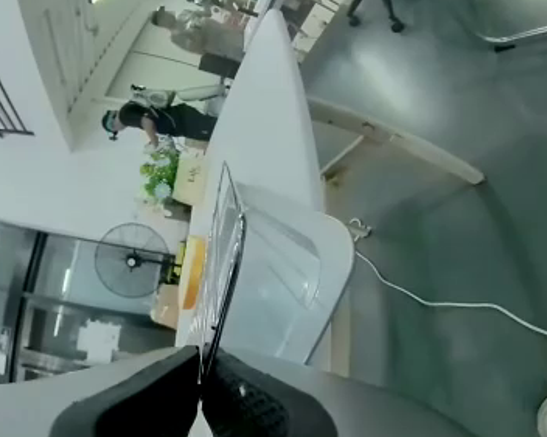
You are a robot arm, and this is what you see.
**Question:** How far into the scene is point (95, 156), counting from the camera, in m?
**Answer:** The camera depth at point (95, 156) is 2.57 m.

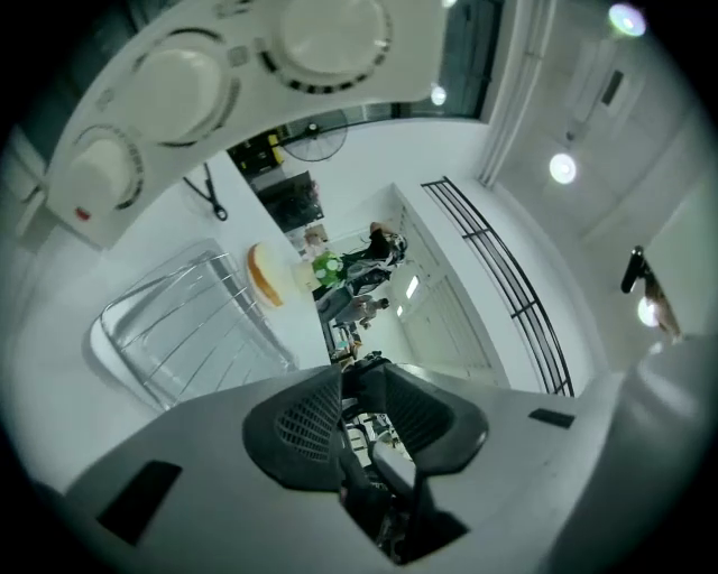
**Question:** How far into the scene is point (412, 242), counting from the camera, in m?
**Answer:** The camera depth at point (412, 242) is 3.86 m.

